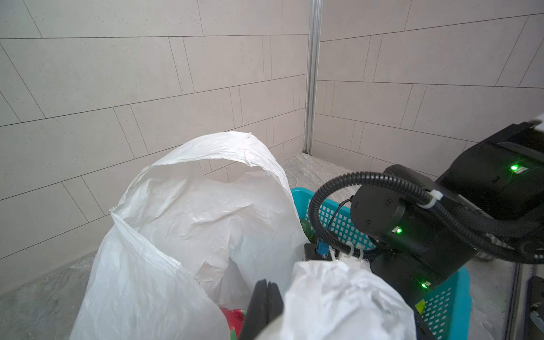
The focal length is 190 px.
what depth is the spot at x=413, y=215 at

In this image, the depth of the spot at x=413, y=215 is roughly 7 inches.

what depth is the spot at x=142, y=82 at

In this image, the depth of the spot at x=142, y=82 is roughly 19 inches.

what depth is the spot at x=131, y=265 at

In this image, the depth of the spot at x=131, y=265 is roughly 6 inches.

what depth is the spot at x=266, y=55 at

In this image, the depth of the spot at x=266, y=55 is roughly 27 inches.

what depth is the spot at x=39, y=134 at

In this image, the depth of the spot at x=39, y=134 is roughly 16 inches.

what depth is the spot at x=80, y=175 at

In this image, the depth of the spot at x=80, y=175 is roughly 19 inches.

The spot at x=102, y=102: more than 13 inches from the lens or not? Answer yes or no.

Yes.

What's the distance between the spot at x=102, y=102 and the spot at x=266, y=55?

The segment joining the spot at x=102, y=102 and the spot at x=266, y=55 has a length of 20 inches.

